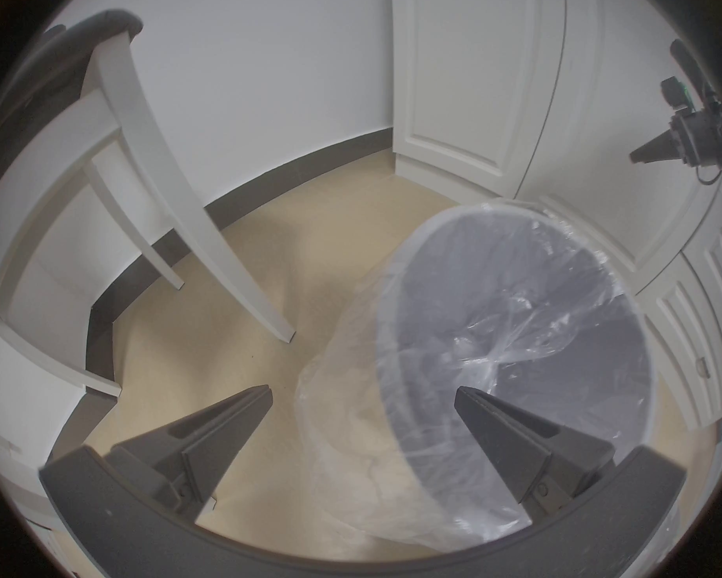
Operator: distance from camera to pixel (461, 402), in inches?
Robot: about 3 inches
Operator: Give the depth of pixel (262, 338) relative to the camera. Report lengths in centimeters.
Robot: about 34 centimeters
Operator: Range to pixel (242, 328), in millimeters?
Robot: about 359 millimeters
